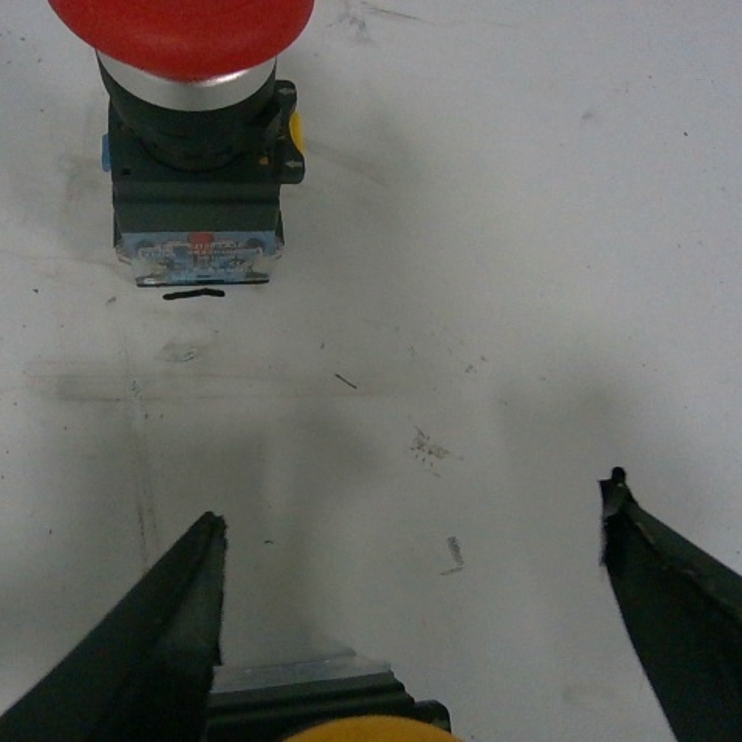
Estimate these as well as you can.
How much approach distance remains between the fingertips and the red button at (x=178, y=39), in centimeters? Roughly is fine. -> 2
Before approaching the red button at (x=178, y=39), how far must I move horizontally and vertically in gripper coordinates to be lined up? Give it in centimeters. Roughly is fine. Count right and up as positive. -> (-3, 7)
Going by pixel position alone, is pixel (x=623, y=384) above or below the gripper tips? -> above
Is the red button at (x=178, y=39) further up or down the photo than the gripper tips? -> up
